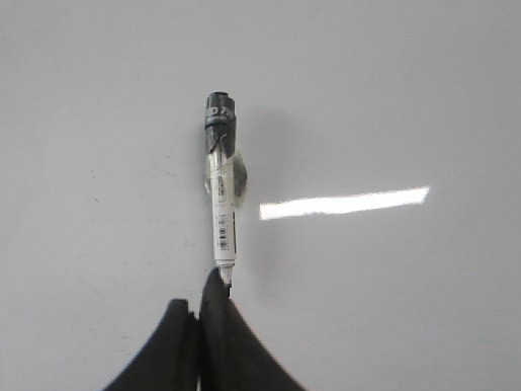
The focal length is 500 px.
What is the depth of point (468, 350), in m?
0.336
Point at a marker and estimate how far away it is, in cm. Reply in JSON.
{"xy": [219, 115], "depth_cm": 32.3}
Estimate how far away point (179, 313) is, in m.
0.104
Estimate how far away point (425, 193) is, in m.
0.343
